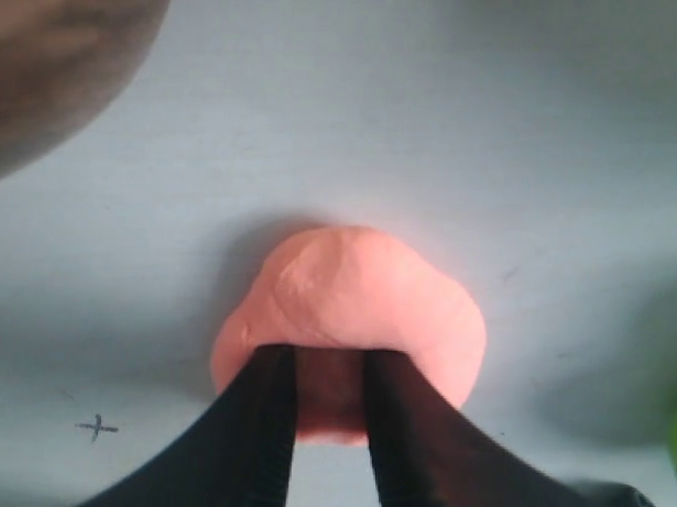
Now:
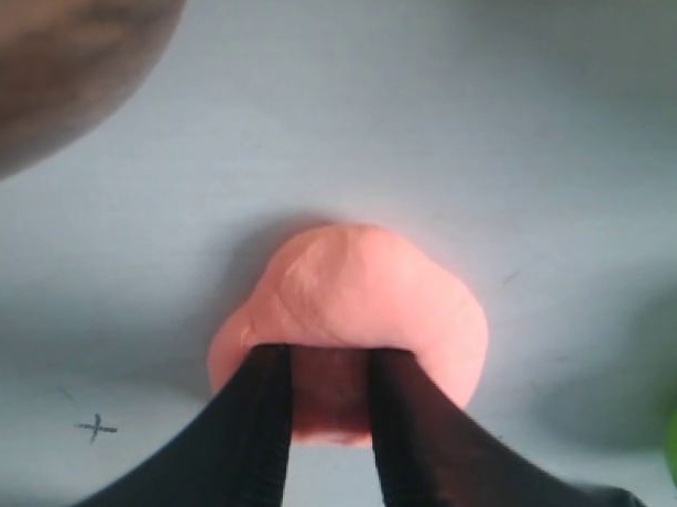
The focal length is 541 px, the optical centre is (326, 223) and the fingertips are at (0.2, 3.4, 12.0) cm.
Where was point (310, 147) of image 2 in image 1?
[302, 142]
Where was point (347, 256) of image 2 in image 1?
[342, 260]
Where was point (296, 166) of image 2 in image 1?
[287, 163]
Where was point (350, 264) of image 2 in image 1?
[345, 268]
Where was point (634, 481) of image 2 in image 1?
[638, 477]
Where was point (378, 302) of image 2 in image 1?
[374, 306]
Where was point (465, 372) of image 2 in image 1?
[461, 373]
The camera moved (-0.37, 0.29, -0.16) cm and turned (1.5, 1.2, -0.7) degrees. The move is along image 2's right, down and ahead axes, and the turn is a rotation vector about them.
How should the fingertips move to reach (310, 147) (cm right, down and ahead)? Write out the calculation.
In image 1: (302, 142)
Lens distortion: small
Without the rotation = (302, 142) rotated by (-1.5, -1.2, 0.7) degrees = (292, 156)
Disparity in x = 292 − 310 = -18 px
Pixels from centre = 292 − 326 = -34 px
Depth = (focal length × move right − pixels from centre × move ahead) ÷ disparity = (541 × (-0.37) − (-34) × (-0.16)) ÷ (-18) = (-200.17 − 5.44) ÷ (-18) = -205.61 ÷ (-18) = 11.4 cm
Right of the camera = (x − centre x) × depth ÷ focal length = (310 − 326) × 11.4 ÷ 541 = -0.3 cm
Down from the camera = (y − centre y) × depth ÷ focal length = (147 − 223) × 11.4 ÷ 541 = -1.6 cm
Offset = (right, down, depth) − fingertips = (-0.3, -1.6, 11.4) − (0.2, 3.4, 12.0) = (-0.5, -5.0, -0.6) cm
Would closing now pinch that exact spot? no
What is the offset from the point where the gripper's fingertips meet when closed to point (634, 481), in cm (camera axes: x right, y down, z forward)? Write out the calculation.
In image 1: (638, 477)
Lens distortion: small, but the shift is too small to rely on once the turn is undone
Depth by eye ≈ 14.2 cm
Right of the camera = (x − centre x) × depth ÷ focal length = (634 − 326) × 14.2 ÷ 541 = 8.1 cm
Down from the camera = (y − centre y) × depth ÷ focal length = (481 − 223) × 14.2 ÷ 541 = 6.8 cm
Offset = (right, down, depth) − fingertips = (8.1, 6.8, 14.2) − (0.2, 3.4, 12.0) = (7.9, 3.4, 2.2) cm
Would closing now pinch that exact spot? no
